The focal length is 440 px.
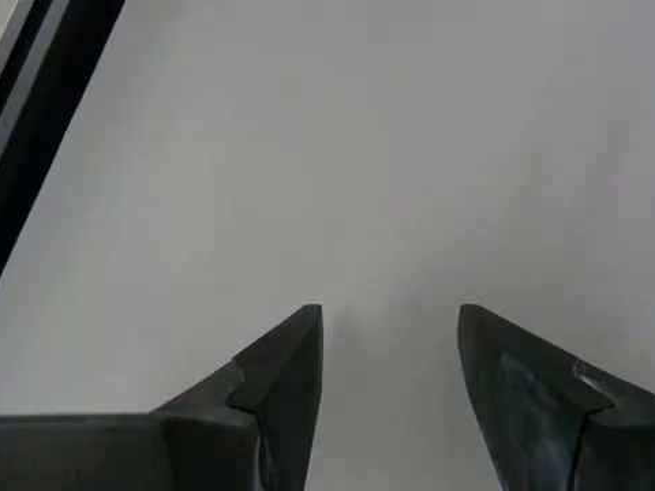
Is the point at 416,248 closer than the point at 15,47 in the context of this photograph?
Yes

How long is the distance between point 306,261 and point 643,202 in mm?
102

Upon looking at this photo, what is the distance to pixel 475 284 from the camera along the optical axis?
0.420 feet

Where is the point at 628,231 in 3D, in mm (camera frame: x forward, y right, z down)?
(124, 88, -4)

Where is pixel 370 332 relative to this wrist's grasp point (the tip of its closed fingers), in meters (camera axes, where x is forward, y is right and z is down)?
(0.021, -0.003, 0.005)

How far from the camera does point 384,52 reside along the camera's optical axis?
0.148 meters

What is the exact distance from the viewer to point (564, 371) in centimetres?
6.8

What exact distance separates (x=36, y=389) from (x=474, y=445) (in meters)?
0.135

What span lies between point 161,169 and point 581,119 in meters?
0.137

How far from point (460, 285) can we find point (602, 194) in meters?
0.051

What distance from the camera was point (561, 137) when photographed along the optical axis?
0.133 meters

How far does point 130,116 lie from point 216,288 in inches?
2.76

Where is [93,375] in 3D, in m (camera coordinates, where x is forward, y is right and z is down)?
(0.141, -0.073, 0.041)

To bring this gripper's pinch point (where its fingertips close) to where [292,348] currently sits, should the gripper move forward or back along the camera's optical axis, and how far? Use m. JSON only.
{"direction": "back", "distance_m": 0.029}

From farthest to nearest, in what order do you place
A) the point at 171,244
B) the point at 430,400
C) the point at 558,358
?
the point at 171,244, the point at 430,400, the point at 558,358

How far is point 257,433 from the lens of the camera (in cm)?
5.7

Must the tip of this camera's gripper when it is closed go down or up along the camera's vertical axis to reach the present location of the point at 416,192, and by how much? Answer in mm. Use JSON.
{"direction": "up", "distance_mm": 37}

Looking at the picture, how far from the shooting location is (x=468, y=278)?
0.422 feet

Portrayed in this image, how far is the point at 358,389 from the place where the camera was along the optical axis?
0.127m

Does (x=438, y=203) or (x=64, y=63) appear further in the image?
(x=64, y=63)

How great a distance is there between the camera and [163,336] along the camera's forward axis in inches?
5.50

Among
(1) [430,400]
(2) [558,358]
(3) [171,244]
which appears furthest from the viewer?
(3) [171,244]

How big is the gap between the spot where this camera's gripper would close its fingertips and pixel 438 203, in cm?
4.6

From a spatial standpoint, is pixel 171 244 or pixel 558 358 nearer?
pixel 558 358

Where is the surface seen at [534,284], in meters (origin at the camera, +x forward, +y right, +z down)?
(0.125, 0.060, 0.011)

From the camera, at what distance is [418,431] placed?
12.2cm

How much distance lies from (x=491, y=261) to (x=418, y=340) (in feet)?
0.105
